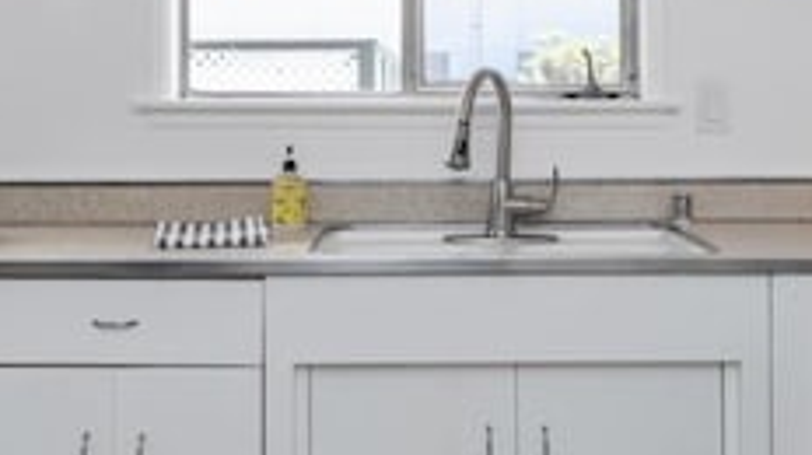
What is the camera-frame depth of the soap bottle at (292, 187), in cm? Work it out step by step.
Opposite edges: (291, 144), (291, 230)
True span across the view ≈ 18.9 cm
Apparent span = 230 − 144 = 86 px
Focal length ≈ 1200 px
Distance = focal length × true span / apparent span = 1200 × 18.9 / 86 = 263.7 cm
